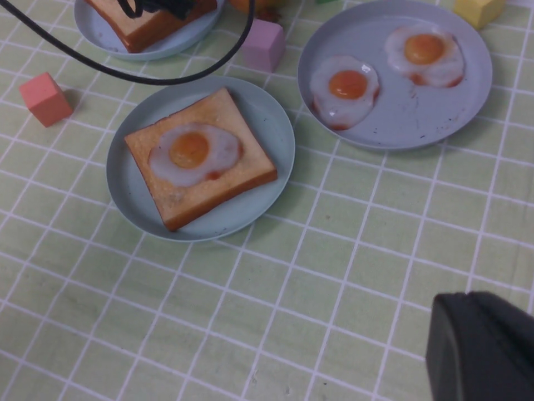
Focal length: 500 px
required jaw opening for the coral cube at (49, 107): 0.038m.
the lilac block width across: 0.042m.
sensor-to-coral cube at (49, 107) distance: 0.534m.
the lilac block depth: 0.515m.
